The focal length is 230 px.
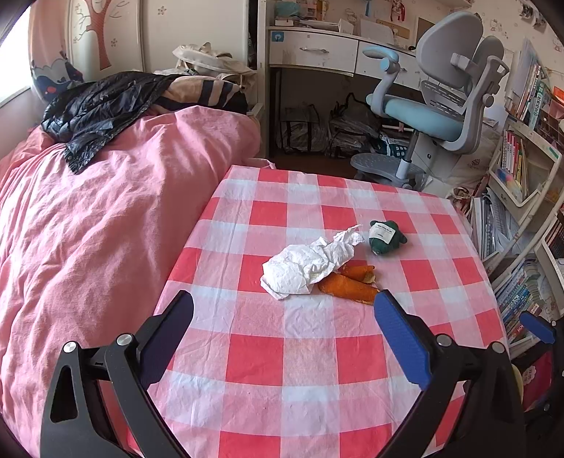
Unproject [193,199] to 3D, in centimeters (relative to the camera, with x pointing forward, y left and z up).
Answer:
(34.3, 14.2, 4.8)

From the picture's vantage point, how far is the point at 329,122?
4.221 feet

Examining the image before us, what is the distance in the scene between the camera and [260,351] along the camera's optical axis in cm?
20.2

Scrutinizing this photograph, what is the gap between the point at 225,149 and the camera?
448 mm

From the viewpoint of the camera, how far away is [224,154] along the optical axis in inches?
17.21

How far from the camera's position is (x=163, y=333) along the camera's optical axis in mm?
76

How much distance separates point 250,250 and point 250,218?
5.8 centimetres

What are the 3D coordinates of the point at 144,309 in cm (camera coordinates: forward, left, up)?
(21.3, 15.9, -9.3)

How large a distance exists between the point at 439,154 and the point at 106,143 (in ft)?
4.050

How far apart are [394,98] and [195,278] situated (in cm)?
78.3

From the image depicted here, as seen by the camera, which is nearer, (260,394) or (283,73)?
(260,394)

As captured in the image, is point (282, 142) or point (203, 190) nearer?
point (203, 190)

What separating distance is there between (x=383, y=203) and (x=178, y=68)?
960mm

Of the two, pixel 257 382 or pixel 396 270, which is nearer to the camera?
pixel 257 382

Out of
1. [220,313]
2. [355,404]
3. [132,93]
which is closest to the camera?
[355,404]

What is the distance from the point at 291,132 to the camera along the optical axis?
1254 mm

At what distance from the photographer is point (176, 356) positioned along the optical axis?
186mm

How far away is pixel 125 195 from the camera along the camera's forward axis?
27.6cm

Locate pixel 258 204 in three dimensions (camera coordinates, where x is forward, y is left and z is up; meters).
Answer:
(0.355, 0.038, 0.039)

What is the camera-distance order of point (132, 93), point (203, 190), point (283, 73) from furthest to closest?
point (283, 73)
point (132, 93)
point (203, 190)

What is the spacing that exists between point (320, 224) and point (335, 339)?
0.171m

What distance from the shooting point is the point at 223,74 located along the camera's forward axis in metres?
0.705

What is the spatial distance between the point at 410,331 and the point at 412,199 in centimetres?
39.7
